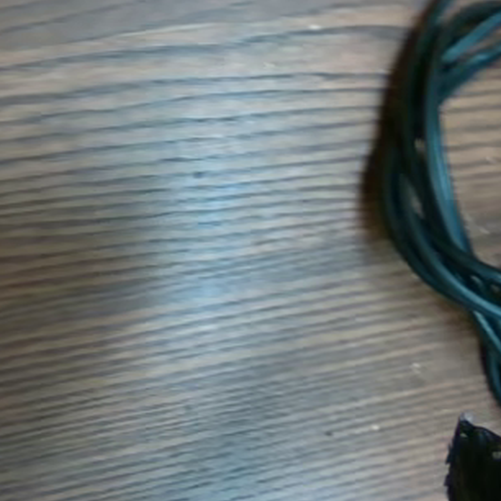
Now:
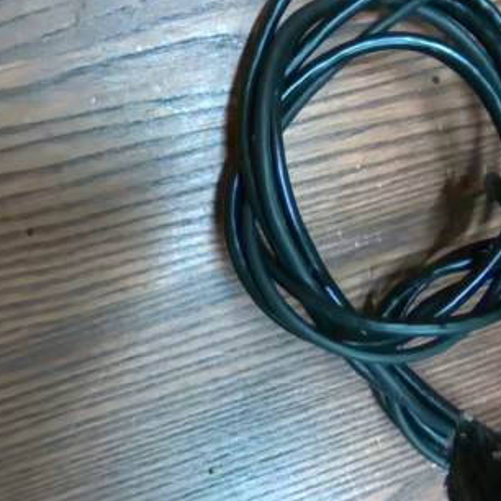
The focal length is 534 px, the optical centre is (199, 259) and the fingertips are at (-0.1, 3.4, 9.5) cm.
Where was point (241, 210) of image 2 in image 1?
[399, 182]
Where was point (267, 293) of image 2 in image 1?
[425, 256]
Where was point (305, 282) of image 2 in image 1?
[459, 249]
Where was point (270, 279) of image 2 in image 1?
[428, 243]
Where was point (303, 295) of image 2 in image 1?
[458, 259]
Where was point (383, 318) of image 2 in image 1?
out of view
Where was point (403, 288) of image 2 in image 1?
out of view
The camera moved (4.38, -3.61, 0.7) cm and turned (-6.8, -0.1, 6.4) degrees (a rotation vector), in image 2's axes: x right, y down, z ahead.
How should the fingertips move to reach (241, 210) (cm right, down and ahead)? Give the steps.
In image 1: (399, 182)
Lens distortion: small
Without the rotation = (399, 182) rotated by (6.8, 0.1, -6.4) degrees = (392, 93)
Parallax in x = 392 - 241 = 151 px
Pixels from centre = 392 - 199 = 193 px
Depth = (focal length * move right - pixels from centre * move ahead) / parallax = (534 * 4.38 - 193 * 0.7) / 151 = (2338.92 - 135.1) / 151 = 2203.82 / 151 = 14.6 cm
Right of the camera = (x - centre x) * depth / focal length = (241 - 199) * 14.6 / 534 = 1.1 cm
Down from the camera = (y - centre y) * depth / focal length = (210 - 259) * 14.6 / 534 = -1.3 cm
From the fingertips = (right, down, depth) - fingertips = (1.1, -1.3, 14.6) - (-0.1, 3.4, 9.5) = (1.2, -4.7, 5.1) cm
Would closing now pinch that exact spot? no
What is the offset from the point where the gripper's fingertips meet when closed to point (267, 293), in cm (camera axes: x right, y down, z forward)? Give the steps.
In image 1: (425, 256)
Lens distortion: small
Without the rotation = (425, 256) rotated by (6.8, 0.1, -6.4) degrees = (423, 167)
Parallax in x = 423 - 267 = 156 px
Pixels from centre = 423 - 199 = 224 px
Depth = (focal length * move right - pixels from centre * move ahead) / parallax = (534 * 4.38 - 224 * 0.7) / 156 = (2338.92 - 156.8) / 156 = 2182.12 / 156 = 14.0 cm
Right of the camera = (x - centre x) * depth / focal length = (267 - 199) * 14.0 / 534 = 1.8 cm
Down from the camera = (y - centre y) * depth / focal length = (293 - 259) * 14.0 / 534 = 0.9 cm
From the fingertips = (right, down, depth) - fingertips = (1.8, 0.9, 14.0) - (-0.1, 3.4, 9.5) = (1.9, -2.5, 4.5) cm
Would closing now pinch that exact spot? no
